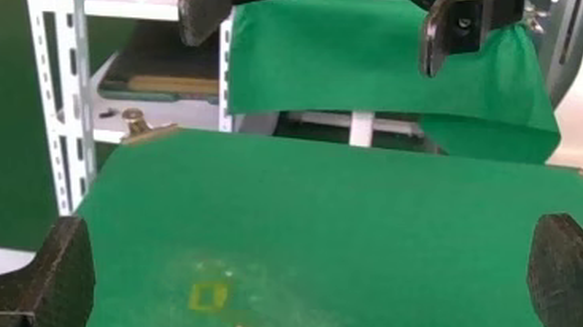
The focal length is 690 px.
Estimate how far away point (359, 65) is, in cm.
137.6
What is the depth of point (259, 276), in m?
0.611
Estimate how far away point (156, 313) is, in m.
0.567
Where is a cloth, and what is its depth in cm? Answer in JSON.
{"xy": [321, 43], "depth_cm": 135.8}
